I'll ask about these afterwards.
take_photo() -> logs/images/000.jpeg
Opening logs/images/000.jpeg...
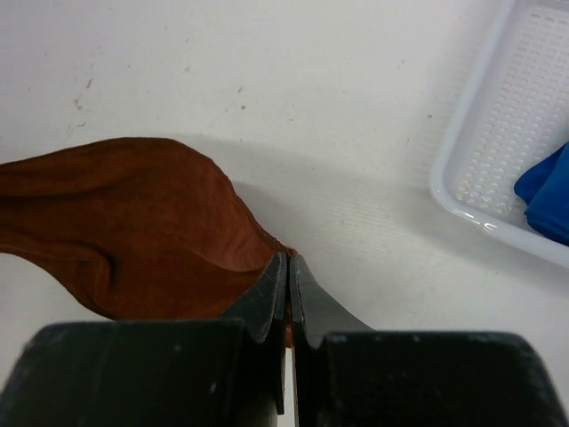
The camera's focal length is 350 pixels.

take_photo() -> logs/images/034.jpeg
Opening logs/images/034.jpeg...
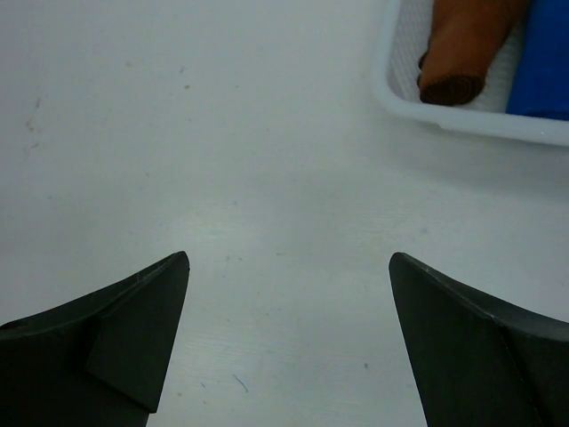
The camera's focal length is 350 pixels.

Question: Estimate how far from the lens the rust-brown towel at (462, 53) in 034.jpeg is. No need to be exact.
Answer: It's 30 centimetres away.

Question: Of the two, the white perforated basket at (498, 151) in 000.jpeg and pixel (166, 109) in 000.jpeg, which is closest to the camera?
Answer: The nearer one is the white perforated basket at (498, 151) in 000.jpeg.

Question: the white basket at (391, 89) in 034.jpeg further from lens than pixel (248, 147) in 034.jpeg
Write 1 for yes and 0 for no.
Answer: 0

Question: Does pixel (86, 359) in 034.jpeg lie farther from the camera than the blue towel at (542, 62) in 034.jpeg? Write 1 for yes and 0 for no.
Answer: 0

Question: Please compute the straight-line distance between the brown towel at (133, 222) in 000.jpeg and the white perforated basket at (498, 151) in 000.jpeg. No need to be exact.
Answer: Around 47 centimetres, point to point.

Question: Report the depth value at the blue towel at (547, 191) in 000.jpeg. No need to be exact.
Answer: Estimated at 35 centimetres.

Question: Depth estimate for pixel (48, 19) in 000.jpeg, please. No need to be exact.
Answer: Depth: 56 centimetres.

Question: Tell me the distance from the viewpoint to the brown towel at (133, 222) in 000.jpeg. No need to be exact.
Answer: About 46 centimetres.

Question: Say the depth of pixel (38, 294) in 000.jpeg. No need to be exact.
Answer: Roughly 50 centimetres from the viewpoint.

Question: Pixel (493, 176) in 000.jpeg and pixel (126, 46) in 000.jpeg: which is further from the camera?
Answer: Pixel (126, 46) in 000.jpeg is the more distant one.

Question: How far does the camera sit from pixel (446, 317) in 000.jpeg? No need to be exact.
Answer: It's about 41 centimetres away.

